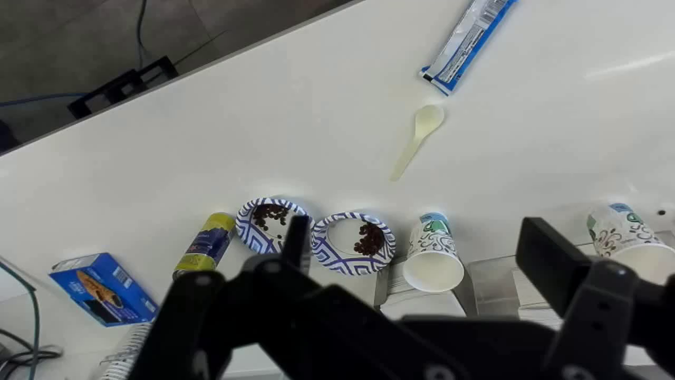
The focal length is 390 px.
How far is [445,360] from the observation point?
2.85 inches

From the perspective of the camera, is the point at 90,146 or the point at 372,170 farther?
the point at 90,146

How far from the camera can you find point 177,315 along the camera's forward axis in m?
0.094

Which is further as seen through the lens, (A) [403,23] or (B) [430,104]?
(B) [430,104]

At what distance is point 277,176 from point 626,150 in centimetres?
51.4

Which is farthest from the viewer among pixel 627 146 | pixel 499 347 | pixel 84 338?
pixel 84 338

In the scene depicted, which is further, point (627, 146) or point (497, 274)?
point (497, 274)

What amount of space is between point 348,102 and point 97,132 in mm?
443

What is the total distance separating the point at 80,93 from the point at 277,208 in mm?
1581

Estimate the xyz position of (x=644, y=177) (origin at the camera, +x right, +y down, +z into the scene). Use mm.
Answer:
(429, -20, 546)

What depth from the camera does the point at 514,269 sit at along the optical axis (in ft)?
2.254

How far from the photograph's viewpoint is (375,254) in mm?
699

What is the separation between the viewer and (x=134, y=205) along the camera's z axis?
0.756m

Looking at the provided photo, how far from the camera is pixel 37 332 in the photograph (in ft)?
3.660

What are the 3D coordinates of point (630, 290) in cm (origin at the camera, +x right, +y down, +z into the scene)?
(7.9, 2.7, 10.6)

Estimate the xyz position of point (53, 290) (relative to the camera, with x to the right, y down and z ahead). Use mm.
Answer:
(-739, 254, 998)

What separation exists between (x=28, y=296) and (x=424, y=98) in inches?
45.40

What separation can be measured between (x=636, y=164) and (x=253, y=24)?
51.59 inches

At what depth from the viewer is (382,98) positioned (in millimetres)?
543

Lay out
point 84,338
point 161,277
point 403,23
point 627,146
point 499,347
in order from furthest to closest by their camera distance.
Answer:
point 84,338, point 161,277, point 627,146, point 403,23, point 499,347

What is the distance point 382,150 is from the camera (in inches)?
23.35

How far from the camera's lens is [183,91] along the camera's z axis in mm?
590

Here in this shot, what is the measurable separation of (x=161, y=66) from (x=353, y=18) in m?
1.237
